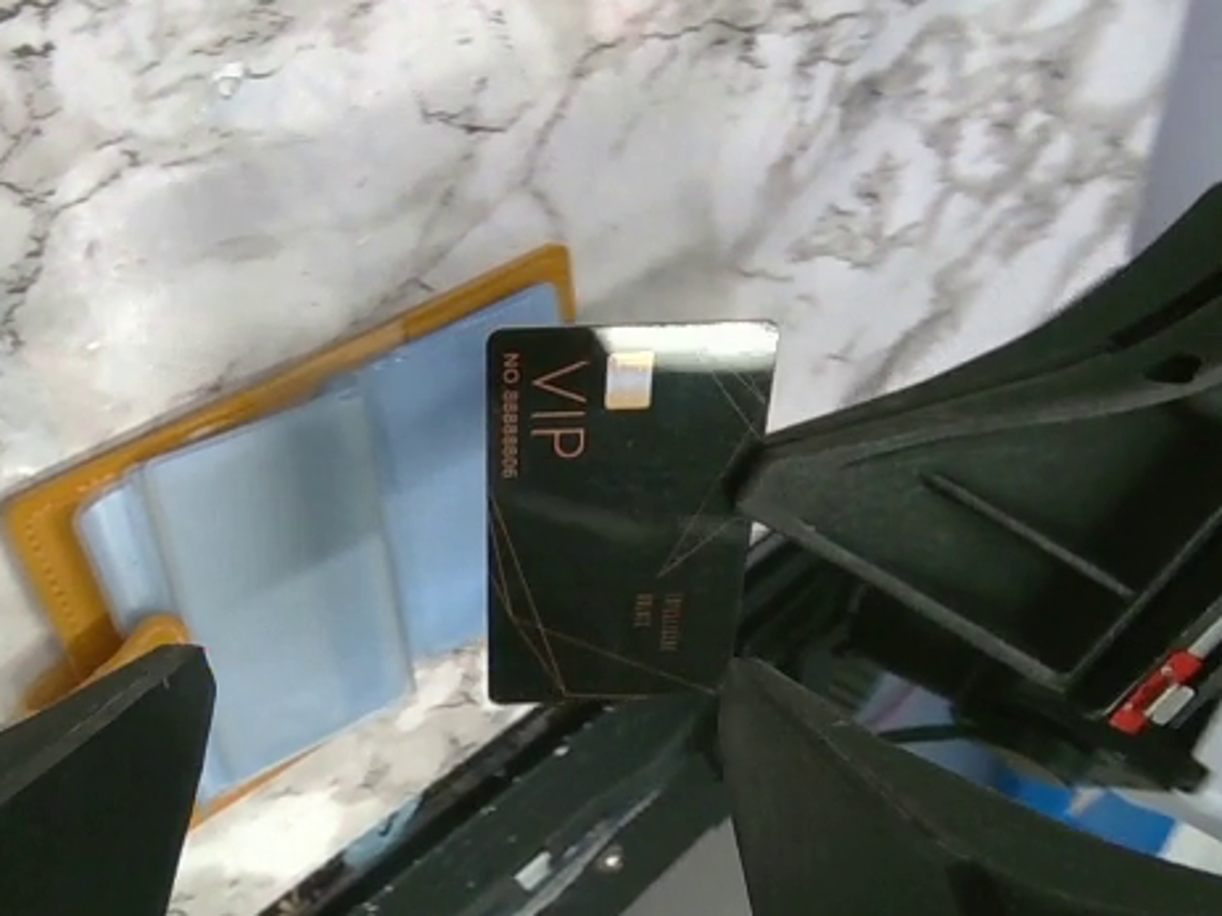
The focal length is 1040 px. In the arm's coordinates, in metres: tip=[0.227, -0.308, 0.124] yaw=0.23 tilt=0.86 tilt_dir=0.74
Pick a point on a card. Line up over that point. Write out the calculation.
Card: at (624, 428)
Where the gripper would land: (116, 481)
Offset right in the image: about 0.058 m
Offset up in the image: about 0.018 m
Image right, in the arm's axes = (cos(yaw), sin(yaw)) = (cos(0.23), sin(0.23)) = (0.974, 0.228)
Image up, in the arm's axes = (-sin(yaw), cos(yaw)) = (-0.228, 0.974)
Move = offset right * image right + offset up * image up = 0.058 * (0.974, 0.228) + 0.018 * (-0.228, 0.974) = (0.052, 0.031) m
Target = tip + move = (0.227, -0.308) + (0.052, 0.031) = (0.279, -0.277) m
Length of the move = sqrt(0.052^2 + 0.031^2) = 0.061 m
Lined up already (within 0.02 m)? 0.061 >= 0.02, so no
